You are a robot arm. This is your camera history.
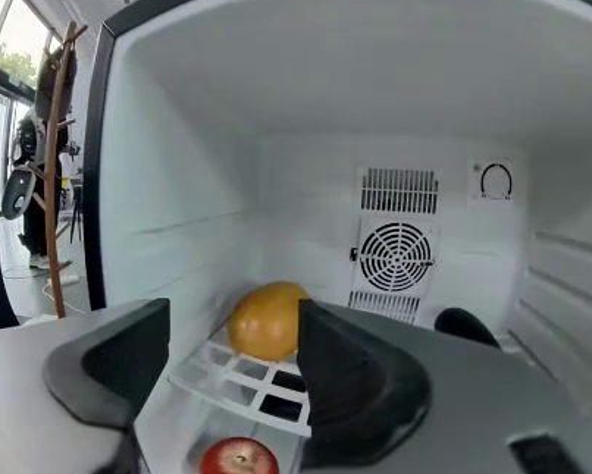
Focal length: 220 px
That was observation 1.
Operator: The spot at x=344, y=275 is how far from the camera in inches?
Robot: roughly 11.3 in
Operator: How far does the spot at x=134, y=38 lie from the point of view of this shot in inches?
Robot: roughly 2.4 in
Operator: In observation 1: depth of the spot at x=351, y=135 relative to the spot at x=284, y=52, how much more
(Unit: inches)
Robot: roughly 6.3 in
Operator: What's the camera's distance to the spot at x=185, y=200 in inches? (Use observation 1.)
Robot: roughly 5.7 in
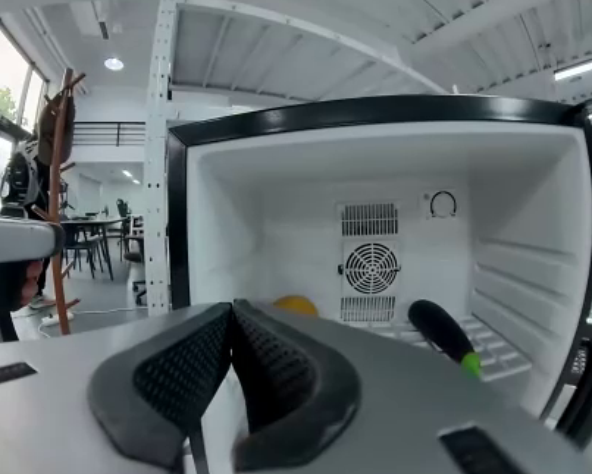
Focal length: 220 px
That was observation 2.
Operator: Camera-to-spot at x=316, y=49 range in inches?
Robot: roughly 30.3 in
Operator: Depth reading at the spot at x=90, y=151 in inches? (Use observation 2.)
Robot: roughly 157.1 in
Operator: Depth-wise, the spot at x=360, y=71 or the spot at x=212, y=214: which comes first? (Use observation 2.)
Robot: the spot at x=212, y=214
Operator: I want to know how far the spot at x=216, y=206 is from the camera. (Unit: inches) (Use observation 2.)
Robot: roughly 8.0 in
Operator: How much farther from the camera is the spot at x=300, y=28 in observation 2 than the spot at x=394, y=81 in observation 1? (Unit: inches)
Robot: 19.4 in
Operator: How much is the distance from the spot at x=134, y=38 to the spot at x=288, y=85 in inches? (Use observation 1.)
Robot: roughly 3.9 in
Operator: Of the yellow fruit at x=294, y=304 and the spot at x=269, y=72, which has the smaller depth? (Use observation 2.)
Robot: the yellow fruit at x=294, y=304
